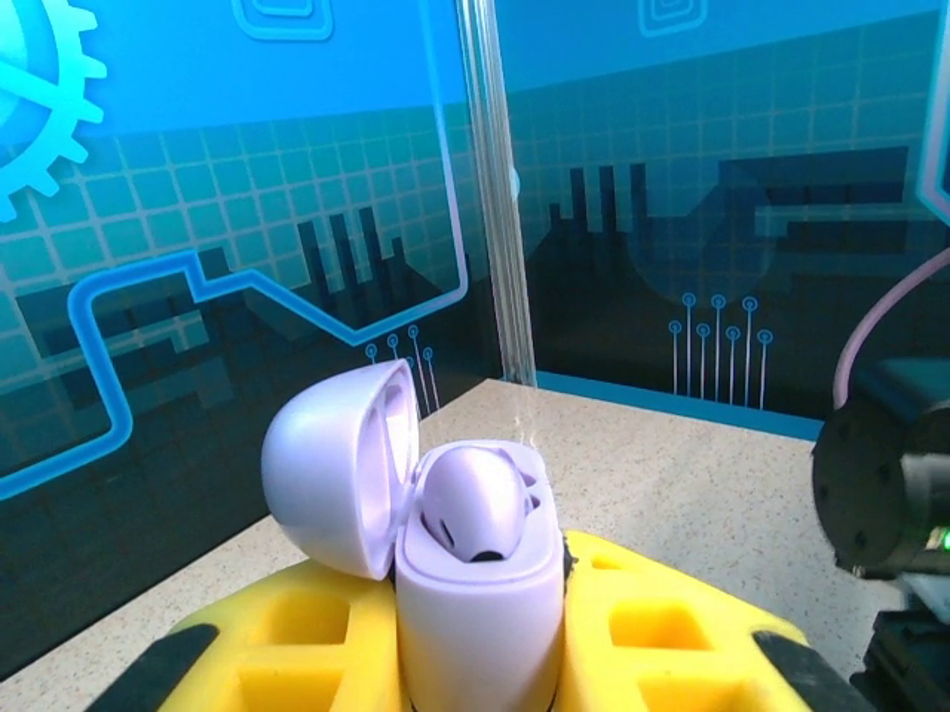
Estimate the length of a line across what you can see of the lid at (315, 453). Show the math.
Physical size: about 1.9 cm
Edge pixels: (265, 442), (408, 474)
Size in pixels = sqrt((408 - 265)^2 + (474 - 442)^2) = 147 px
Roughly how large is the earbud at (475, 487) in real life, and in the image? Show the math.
Physical size: about 1.3 cm
Edge pixels: (475, 447), (475, 561)
Size in pixels = 561 - 447 = 114 px
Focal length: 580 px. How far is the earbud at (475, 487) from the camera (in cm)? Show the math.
Distance = focal length * physical size / size in pixels = 580 * 1.3 / 114 = 6.6 cm
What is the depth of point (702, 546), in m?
0.499
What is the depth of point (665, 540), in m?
0.513
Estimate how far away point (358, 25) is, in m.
0.649
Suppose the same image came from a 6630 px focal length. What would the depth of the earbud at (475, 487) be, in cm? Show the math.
Distance = focal length * physical size / size in pixels = 6630 * 1.3 / 114 = 75.6 cm
